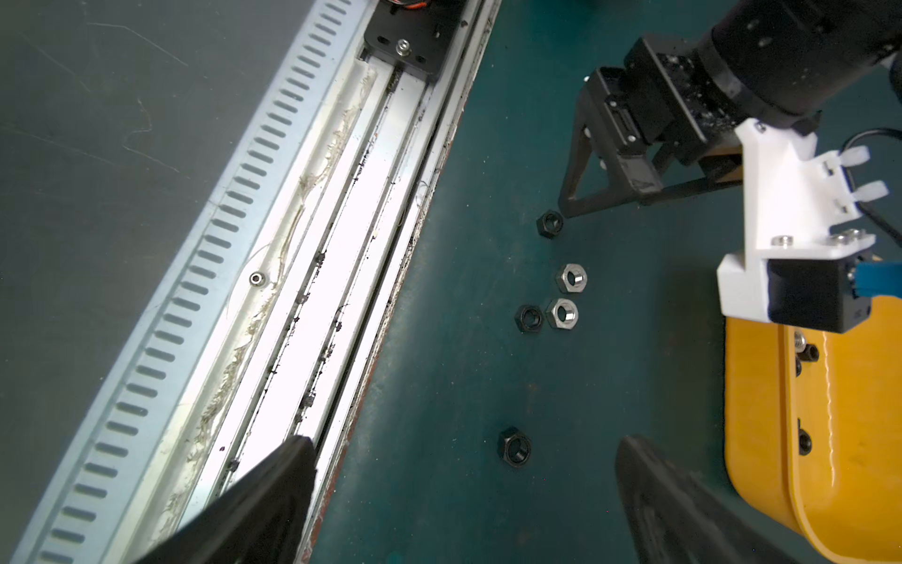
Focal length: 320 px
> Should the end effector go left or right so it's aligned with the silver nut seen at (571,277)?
right
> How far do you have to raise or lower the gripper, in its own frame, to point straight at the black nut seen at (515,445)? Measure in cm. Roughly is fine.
14 cm down
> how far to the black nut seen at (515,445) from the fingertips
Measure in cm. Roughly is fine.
approx. 18 cm
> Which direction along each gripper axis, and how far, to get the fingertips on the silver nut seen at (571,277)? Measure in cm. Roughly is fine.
10 cm right; 5 cm down; 21 cm forward
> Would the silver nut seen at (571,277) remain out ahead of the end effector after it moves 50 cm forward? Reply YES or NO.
NO
